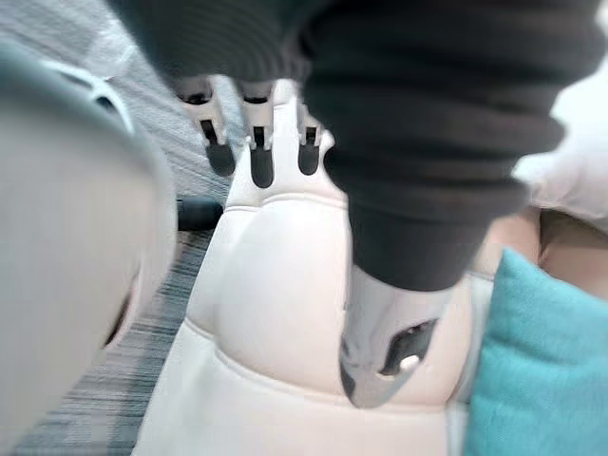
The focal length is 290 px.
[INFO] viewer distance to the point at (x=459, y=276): 0.065 meters
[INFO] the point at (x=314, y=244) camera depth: 0.314 meters
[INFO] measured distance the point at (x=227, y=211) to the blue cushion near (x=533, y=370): 0.471 meters
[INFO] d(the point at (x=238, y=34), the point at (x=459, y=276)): 0.072 meters
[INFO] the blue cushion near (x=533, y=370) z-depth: 0.342 meters
